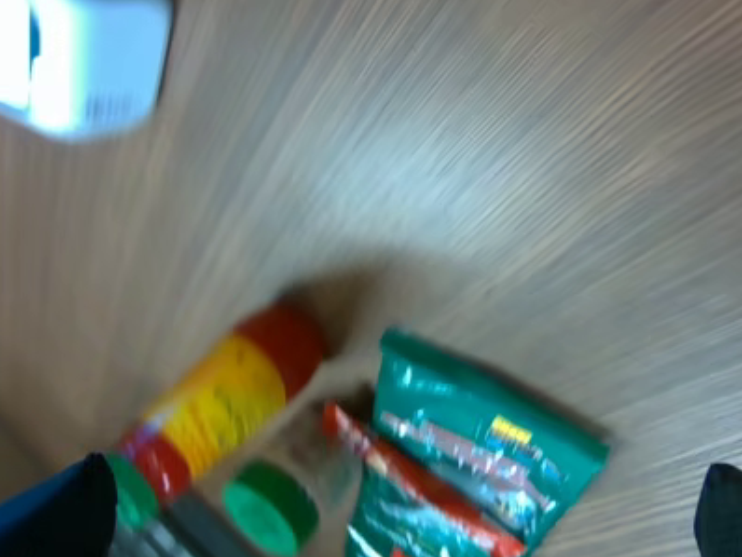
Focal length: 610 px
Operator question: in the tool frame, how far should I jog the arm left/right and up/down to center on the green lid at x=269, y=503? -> 9 cm to the left, then 22 cm down
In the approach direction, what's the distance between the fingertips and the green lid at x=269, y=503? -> 21 cm
